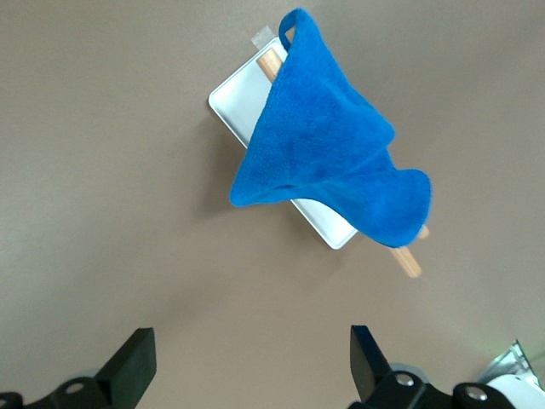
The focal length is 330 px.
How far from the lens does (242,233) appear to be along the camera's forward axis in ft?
1.266

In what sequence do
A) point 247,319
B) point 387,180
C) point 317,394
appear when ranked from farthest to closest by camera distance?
point 317,394
point 247,319
point 387,180

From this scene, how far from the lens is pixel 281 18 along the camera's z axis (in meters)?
0.347

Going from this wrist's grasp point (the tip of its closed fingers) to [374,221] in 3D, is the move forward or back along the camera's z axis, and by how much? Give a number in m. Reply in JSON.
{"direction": "forward", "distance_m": 0.108}

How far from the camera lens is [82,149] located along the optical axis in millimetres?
318

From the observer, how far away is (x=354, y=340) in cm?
13.9

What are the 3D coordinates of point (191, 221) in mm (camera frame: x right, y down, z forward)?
(-93, 15, 365)

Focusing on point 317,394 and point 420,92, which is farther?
point 317,394

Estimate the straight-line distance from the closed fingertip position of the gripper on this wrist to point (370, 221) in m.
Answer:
0.149

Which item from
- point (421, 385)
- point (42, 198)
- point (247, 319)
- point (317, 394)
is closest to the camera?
point (421, 385)

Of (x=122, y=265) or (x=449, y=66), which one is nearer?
(x=122, y=265)

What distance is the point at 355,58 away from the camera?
0.381m

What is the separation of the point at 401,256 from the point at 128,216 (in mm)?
275

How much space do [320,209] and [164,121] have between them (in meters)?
0.202

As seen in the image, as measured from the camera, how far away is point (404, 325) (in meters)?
0.497

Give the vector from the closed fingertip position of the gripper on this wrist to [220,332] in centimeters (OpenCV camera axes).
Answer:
(-5.6, 9.1, 24.2)

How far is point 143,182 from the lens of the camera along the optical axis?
34.1 centimetres

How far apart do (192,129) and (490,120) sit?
1.347 ft

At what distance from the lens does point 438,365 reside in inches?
21.23

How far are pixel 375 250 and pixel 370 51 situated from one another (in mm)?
251

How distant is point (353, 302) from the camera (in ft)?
1.501

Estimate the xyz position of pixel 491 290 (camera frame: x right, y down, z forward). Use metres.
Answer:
(0.357, 0.137, 0.540)

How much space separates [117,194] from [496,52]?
0.509 metres

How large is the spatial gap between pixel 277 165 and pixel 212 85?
15.2cm

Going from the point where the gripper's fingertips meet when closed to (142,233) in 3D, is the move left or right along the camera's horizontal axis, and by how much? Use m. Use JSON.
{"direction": "left", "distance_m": 0.131}

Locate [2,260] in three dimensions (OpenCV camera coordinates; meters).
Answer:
(-0.264, 0.051, 0.318)

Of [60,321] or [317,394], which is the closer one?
[60,321]
